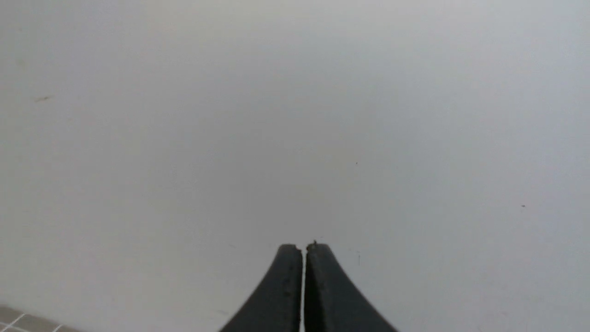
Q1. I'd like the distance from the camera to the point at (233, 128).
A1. 56.0 cm.

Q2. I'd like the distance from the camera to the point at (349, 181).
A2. 58.1 cm.

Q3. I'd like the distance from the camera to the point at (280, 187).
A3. 57.5 cm.

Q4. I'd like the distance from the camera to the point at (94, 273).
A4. 57.0 cm.

